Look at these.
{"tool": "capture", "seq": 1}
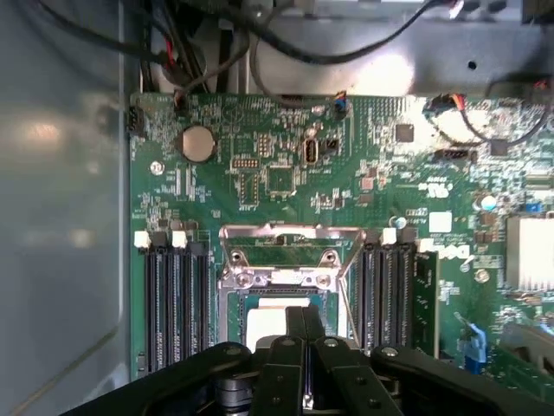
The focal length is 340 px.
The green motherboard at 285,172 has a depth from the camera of 20 cm.
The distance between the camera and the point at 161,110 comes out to 20 cm.
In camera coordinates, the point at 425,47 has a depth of 22 cm.
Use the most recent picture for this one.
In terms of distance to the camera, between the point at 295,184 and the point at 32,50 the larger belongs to the point at 295,184.
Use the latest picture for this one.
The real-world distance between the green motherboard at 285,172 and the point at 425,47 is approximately 12 cm.
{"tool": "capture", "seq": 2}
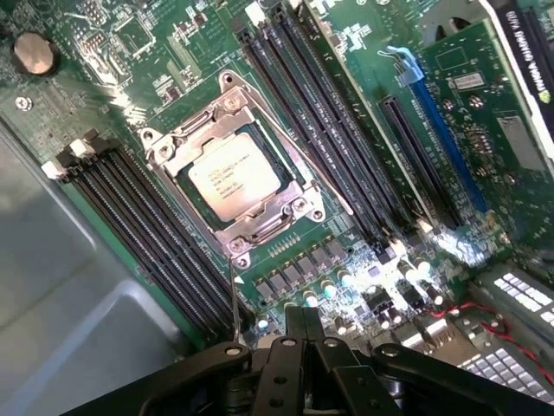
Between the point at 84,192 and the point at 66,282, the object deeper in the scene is the point at 84,192.
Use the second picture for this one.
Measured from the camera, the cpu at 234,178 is 20 cm away.
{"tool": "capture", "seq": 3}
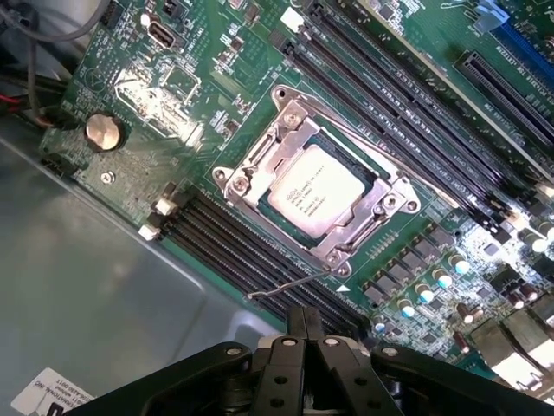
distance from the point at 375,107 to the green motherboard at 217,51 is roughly 9 cm
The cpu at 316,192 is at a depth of 19 cm.
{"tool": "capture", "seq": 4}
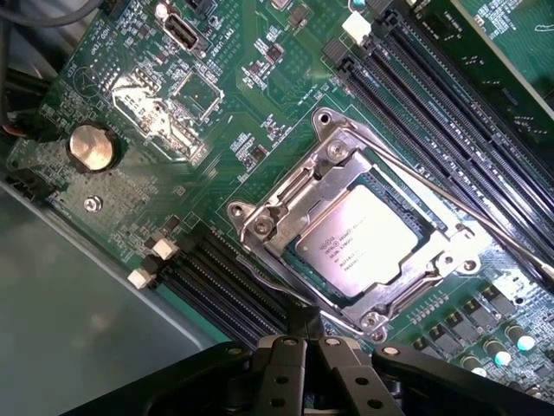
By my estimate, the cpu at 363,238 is 15 cm from the camera.
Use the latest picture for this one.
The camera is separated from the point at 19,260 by 17 cm.
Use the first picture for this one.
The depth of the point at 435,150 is 20 cm.
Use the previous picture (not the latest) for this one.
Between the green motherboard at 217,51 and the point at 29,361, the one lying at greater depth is the green motherboard at 217,51.
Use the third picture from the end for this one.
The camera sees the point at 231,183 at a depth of 20 cm.
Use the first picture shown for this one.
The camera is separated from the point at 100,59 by 17 cm.
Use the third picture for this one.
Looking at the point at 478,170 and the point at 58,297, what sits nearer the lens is the point at 58,297.
